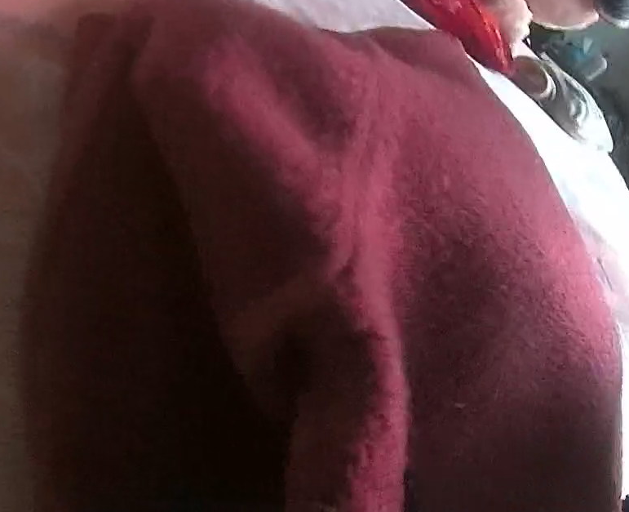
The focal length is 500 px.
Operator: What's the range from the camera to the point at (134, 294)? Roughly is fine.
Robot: Estimated at 15 cm.
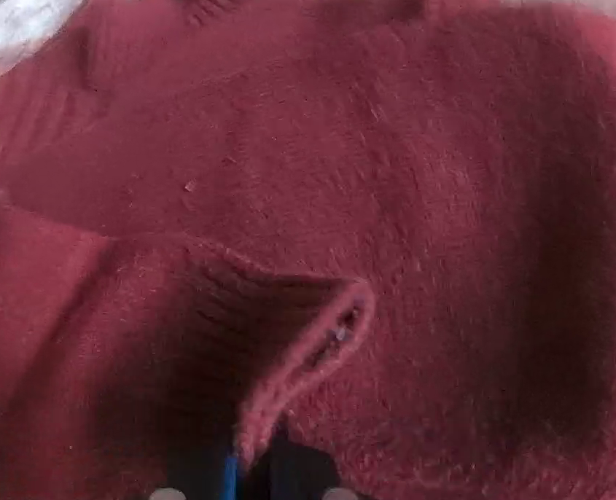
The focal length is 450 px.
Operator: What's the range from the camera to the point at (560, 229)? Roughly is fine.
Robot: Estimated at 12 cm.
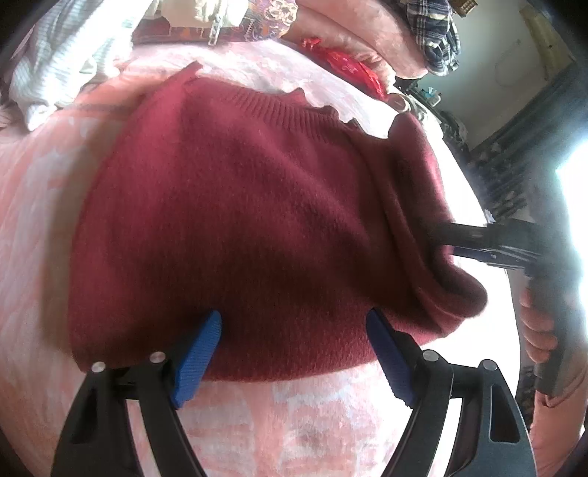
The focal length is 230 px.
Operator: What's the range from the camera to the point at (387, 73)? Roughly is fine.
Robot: Estimated at 56 cm.
